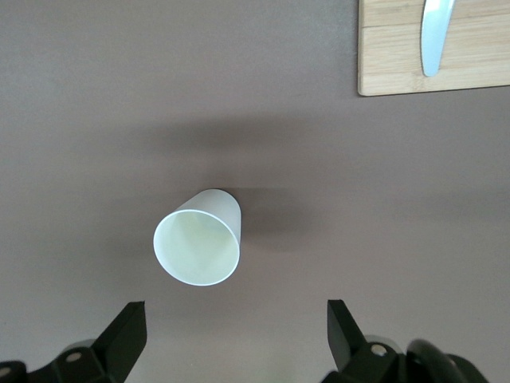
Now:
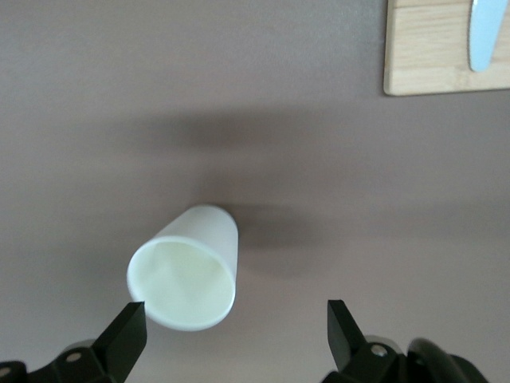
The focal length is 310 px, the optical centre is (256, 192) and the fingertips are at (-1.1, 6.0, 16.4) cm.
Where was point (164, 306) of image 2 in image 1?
[182, 268]
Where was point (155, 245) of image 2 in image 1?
[176, 216]
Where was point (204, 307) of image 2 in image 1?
[214, 270]
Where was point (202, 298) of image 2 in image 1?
[212, 263]
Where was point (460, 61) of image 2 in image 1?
[415, 68]
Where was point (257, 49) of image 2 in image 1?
[255, 60]
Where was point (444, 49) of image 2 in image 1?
[402, 59]
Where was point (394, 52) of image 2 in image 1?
[363, 61]
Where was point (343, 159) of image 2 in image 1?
[327, 150]
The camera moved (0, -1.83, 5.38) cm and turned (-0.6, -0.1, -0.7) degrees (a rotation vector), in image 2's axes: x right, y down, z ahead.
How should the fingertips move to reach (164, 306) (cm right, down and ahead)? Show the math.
In image 1: (182, 268)
Lens distortion: small
With the camera's turn undone = (182, 268) rotated by (0.6, 0.1, 0.7) degrees = (182, 264)
Shift in y = 264 − 306 = -42 px
Pixels from centre = 264 − 192 = 72 px
Depth = (focal length × move down − pixels from centre × move ahead) ÷ shift = (310 × (-1.83) − 72 × 5.38) ÷ (-42) = (-567.3 − 387.36) ÷ (-42) = -954.66 ÷ (-42) = 22.7 cm
Right of the camera = (x − centre x) × depth ÷ focal length = (164 − 256) × 22.7 ÷ 310 = -6.7 cm
Down from the camera = (y − centre y) × depth ÷ focal length = (306 − 192) × 22.7 ÷ 310 = 8.3 cm
From the fingertips = (right, down, depth) − fingertips = (-6.7, 8.3, 22.7) − (-1.1, 6.0, 16.4) = (-5.6, 2.3, 6.3) cm
Is that point where the fingertips would close? no
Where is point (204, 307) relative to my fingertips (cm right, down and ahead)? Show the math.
In image 1: (214, 270)
Lens distortion: small
With the camera's turn undone = (214, 270) rotated by (0.6, 0.1, 0.7) degrees = (214, 266)
Shift in y = 266 − 307 = -41 px
Pixels from centre = 266 − 192 = 74 px
Depth = (focal length × move down − pixels from centre × move ahead) ÷ shift = (310 × (-1.83) − 74 × 5.38) ÷ (-41) = (-567.3 − 398.12) ÷ (-41) = -965.42 ÷ (-41) = 23.5 cm
Right of the camera = (x − centre x) × depth ÷ focal length = (204 − 256) × 23.5 ÷ 310 = -3.9 cm
Down from the camera = (y − centre y) × depth ÷ focal length = (307 − 192) × 23.5 ÷ 310 = 8.7 cm
From the fingertips = (right, down, depth) − fingertips = (-3.9, 8.7, 23.5) − (-1.1, 6.0, 16.4) = (-2.8, 2.7, 7.1) cm
Is that point where the fingertips would close? no
